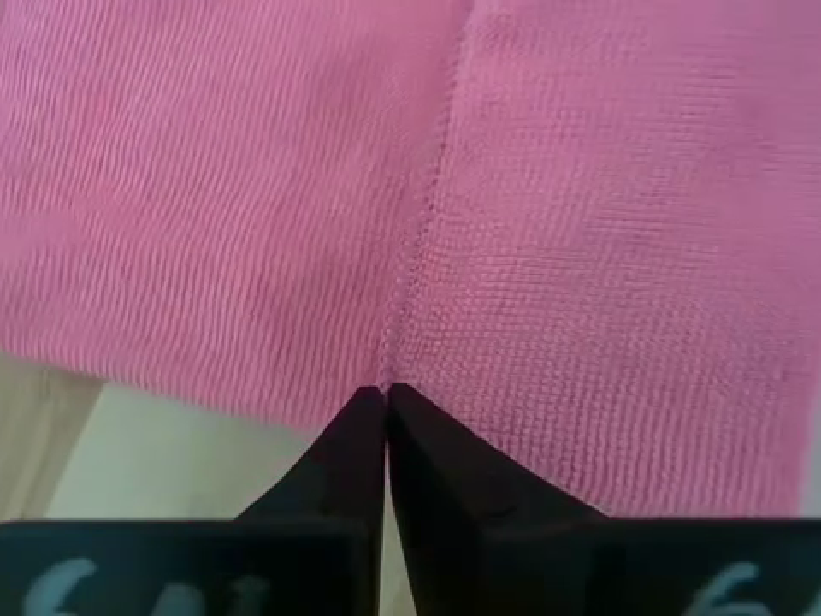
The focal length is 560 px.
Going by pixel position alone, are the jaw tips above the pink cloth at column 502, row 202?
No.
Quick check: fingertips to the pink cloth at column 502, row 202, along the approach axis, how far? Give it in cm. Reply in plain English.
Ignoring sideways offset, the pink cloth at column 502, row 202 is ahead of the fingertips along the gripper's axis by 3.2 cm.
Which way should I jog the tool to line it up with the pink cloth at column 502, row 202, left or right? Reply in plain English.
To line up with the pink cloth at column 502, row 202, the gripper must shift right.
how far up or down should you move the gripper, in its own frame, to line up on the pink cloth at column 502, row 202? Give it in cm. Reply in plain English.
The up/down offset of the pink cloth at column 502, row 202 from the tool axis, in the tool frame, is 3.6 cm up.
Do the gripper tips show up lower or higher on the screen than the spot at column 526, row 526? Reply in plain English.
The gripper tips are higher in the picture.
